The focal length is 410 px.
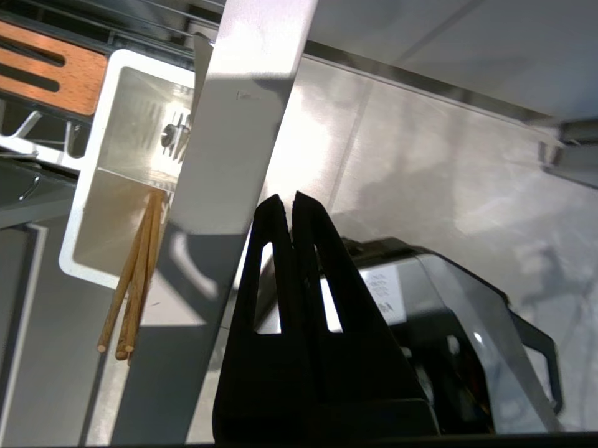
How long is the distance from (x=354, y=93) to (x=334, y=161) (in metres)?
0.15

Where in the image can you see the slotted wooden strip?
[11, 61]

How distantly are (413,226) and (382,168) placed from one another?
147 millimetres

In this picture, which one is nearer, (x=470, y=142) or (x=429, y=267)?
(x=429, y=267)

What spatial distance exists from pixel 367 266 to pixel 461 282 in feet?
0.48

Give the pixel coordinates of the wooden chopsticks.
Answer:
[136, 274]

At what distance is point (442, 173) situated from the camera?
3.022 ft

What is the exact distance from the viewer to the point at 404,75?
797mm

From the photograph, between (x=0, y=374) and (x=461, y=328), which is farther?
(x=461, y=328)

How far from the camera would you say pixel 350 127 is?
905mm

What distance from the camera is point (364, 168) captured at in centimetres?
91.6

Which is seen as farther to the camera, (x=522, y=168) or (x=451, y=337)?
(x=522, y=168)

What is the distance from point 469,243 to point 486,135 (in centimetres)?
23.8

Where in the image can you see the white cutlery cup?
(112, 155)

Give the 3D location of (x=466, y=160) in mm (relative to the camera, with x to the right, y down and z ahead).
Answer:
(361, -139, 918)

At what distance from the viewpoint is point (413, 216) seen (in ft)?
3.04

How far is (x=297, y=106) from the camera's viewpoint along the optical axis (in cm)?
88.6

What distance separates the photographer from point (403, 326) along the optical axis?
0.67 meters

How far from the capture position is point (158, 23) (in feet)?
1.85

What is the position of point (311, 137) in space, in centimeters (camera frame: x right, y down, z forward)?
(2.4, -18.9, 89.6)
